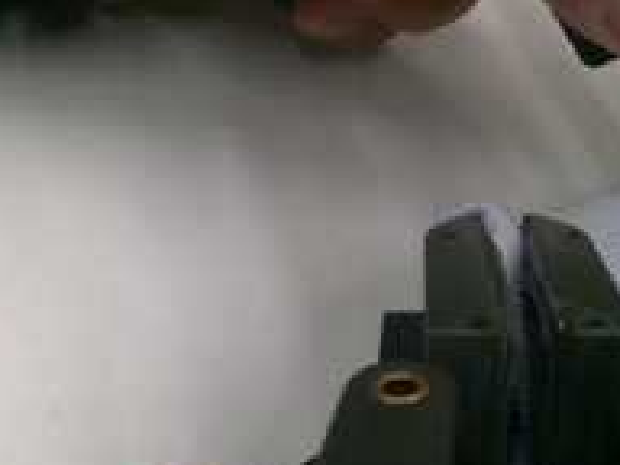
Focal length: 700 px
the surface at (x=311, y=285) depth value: 13.4 cm.
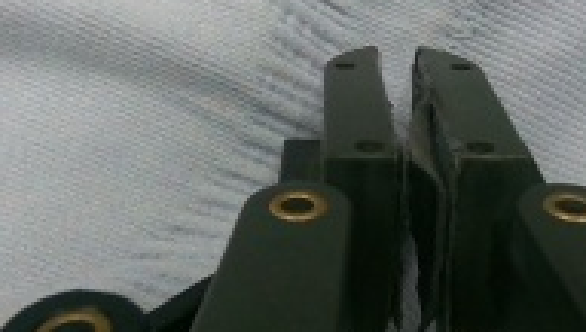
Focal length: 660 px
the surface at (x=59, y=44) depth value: 13.4 cm.
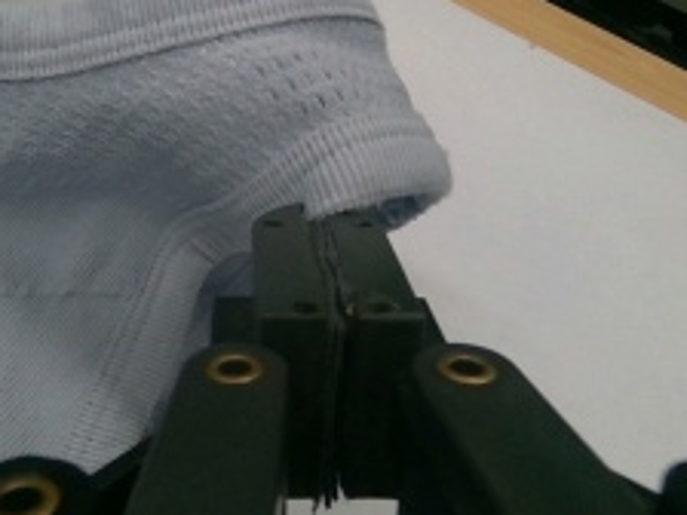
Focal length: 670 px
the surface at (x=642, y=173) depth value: 29.4 cm.
